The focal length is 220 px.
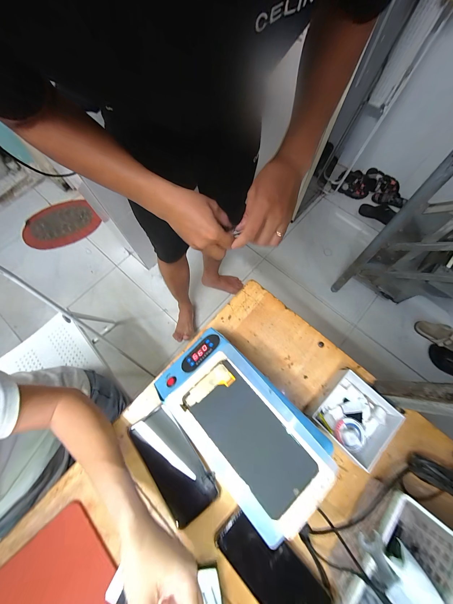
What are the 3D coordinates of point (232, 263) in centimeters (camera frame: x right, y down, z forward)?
(3.0, -21.0, 120.8)

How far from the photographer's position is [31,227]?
1254 mm

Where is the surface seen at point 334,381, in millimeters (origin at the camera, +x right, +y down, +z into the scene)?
(194, 143, 403)

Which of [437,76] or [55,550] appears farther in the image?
[437,76]

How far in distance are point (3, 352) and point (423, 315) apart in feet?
6.883

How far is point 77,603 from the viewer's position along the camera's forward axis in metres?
0.298

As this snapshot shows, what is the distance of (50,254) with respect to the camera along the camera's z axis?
1242mm

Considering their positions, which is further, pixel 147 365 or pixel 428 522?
pixel 147 365

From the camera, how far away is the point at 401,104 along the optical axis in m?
1.116

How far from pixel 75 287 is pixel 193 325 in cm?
68.8

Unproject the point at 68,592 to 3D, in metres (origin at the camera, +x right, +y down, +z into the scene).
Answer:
(-0.215, 0.397, 0.305)

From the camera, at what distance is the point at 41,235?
4.125ft

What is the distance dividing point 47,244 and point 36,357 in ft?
2.780

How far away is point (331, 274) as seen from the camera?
1.275 meters

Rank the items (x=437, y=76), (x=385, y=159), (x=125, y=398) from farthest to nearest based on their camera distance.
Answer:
1. (x=385, y=159)
2. (x=437, y=76)
3. (x=125, y=398)

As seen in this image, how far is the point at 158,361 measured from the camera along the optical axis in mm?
1085

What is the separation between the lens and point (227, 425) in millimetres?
264

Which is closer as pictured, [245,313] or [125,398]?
[245,313]

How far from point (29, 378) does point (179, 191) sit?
494 mm

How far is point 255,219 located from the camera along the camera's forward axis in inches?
13.13

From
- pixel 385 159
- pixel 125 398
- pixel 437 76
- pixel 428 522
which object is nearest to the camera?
pixel 428 522

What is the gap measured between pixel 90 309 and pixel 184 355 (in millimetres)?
999

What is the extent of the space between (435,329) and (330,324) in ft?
1.568
